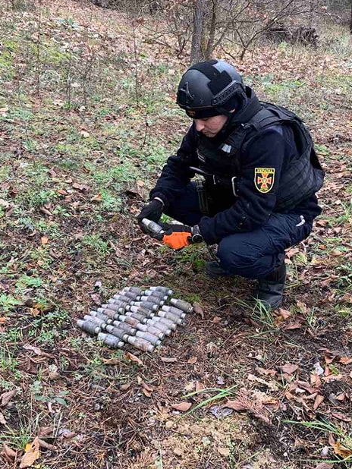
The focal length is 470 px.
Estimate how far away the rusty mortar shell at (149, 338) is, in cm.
299.8
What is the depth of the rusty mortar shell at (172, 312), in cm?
330.1
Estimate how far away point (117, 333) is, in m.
3.010
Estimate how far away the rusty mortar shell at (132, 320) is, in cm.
313.1
